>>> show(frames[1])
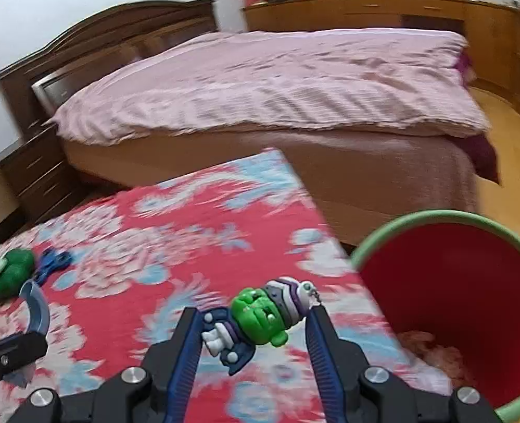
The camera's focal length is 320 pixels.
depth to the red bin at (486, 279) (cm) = 30.5
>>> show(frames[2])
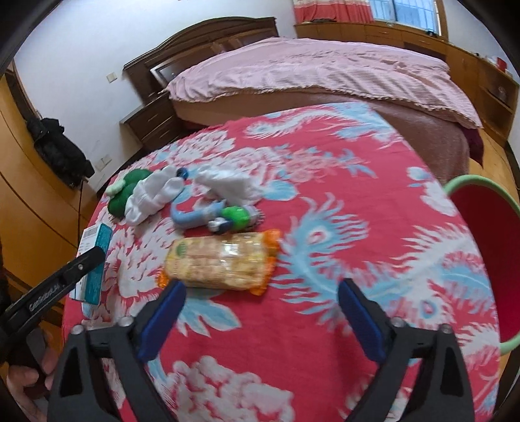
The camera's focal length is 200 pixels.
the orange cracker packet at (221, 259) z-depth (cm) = 14.6
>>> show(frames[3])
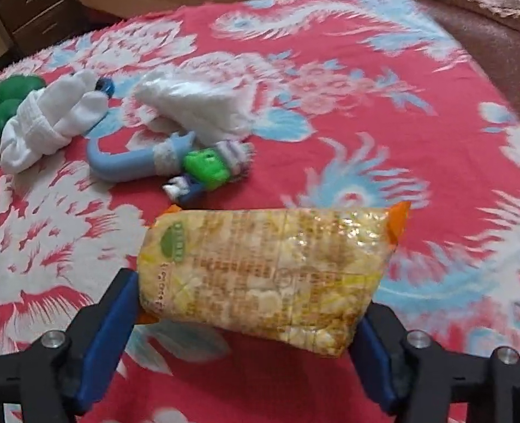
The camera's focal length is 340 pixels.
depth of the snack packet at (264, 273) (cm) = 9.9
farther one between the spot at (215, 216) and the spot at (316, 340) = spot at (215, 216)
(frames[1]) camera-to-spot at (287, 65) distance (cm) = 125.0
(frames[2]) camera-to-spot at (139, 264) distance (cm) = 19.4
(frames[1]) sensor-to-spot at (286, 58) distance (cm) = 137.6
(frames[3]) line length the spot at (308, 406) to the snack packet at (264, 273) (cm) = 6.4
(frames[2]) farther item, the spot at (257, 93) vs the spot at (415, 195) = spot at (257, 93)
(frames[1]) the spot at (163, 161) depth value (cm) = 111.2
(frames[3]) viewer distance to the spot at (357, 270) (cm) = 9.0
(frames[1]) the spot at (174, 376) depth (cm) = 7.5
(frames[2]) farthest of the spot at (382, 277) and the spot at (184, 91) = spot at (184, 91)
